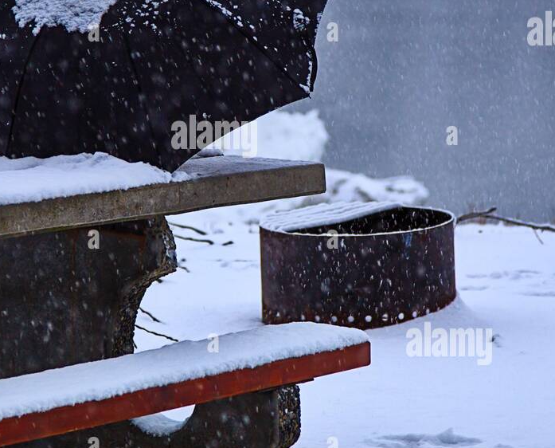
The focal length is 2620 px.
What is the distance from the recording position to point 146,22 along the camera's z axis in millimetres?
6719

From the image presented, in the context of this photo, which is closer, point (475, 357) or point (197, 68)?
point (197, 68)

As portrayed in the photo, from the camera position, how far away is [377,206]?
12.9 metres

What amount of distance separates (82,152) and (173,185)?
35cm

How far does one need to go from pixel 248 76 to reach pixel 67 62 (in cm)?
47

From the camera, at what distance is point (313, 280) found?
38.3ft

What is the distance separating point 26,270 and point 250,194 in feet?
3.27

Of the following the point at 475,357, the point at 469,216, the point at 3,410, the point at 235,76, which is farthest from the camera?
the point at 469,216

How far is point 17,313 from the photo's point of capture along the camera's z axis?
7920mm

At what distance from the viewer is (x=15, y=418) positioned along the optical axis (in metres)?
5.79

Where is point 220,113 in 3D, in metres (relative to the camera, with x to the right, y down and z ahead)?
(-0.15, -0.29, 6.78)

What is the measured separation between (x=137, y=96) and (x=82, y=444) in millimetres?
1304

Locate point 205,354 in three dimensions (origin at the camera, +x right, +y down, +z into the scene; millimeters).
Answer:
(-180, 327, 6599)

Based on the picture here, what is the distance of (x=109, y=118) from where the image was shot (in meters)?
6.87

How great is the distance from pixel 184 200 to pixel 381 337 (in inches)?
186

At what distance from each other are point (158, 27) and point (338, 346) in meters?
0.94

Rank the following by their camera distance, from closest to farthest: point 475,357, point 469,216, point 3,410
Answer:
point 3,410, point 475,357, point 469,216

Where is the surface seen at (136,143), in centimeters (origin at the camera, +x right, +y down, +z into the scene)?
(-37, -21, 683)

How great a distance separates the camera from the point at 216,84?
6.77m

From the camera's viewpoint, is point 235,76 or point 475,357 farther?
point 475,357

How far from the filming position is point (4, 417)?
227 inches

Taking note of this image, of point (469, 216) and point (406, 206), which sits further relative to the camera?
point (469, 216)

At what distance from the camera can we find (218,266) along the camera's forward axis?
49.9ft
